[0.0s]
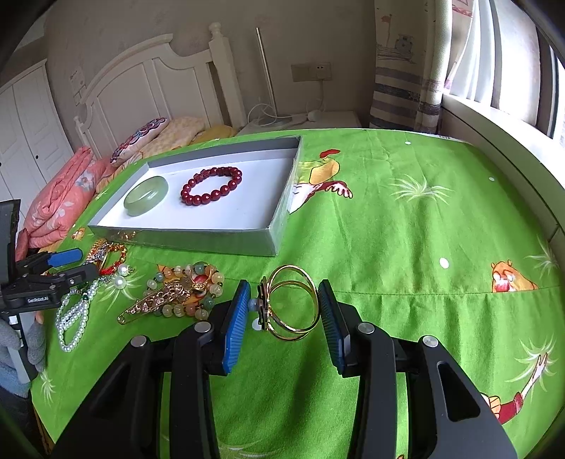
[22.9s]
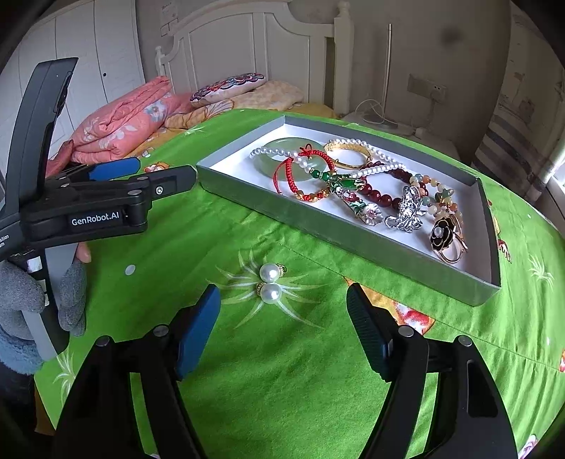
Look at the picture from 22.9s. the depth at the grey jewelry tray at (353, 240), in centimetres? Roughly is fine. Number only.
15

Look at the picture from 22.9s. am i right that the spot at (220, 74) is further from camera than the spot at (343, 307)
yes

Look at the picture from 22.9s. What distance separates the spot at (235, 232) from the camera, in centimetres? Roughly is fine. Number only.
18

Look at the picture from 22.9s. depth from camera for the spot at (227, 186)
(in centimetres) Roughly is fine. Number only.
19

